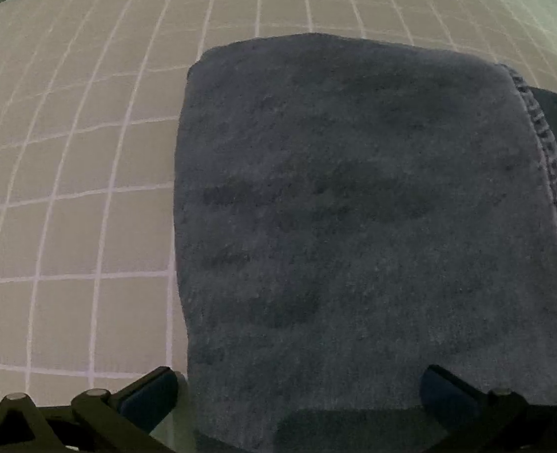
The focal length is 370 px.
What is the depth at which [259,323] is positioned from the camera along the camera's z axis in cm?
13.8

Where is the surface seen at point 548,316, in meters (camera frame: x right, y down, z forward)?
(0.127, 0.038, 0.137)

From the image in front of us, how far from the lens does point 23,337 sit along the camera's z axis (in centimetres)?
15.2

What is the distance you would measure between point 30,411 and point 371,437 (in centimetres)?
11.8

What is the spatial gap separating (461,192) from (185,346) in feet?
0.483

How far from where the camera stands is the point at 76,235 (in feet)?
0.577

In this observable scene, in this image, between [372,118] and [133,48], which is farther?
[133,48]

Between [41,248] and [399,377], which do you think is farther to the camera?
[41,248]

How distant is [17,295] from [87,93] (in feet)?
0.460

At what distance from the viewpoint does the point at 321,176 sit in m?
0.158

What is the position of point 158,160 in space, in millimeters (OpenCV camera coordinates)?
(-66, -38, 195)

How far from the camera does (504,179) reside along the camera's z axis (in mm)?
162

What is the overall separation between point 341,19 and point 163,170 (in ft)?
0.608

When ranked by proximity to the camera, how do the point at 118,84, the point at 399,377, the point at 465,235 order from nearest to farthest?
the point at 399,377
the point at 465,235
the point at 118,84

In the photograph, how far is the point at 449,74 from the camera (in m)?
0.181

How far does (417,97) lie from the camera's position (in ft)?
0.588

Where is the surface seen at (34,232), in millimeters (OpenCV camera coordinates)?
(-138, -2, 177)

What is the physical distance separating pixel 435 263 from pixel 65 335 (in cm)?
17.6

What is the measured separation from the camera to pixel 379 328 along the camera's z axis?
139mm

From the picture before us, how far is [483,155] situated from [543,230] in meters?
0.049

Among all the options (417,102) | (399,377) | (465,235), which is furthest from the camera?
(417,102)

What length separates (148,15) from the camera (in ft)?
0.856

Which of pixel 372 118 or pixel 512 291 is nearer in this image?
pixel 512 291
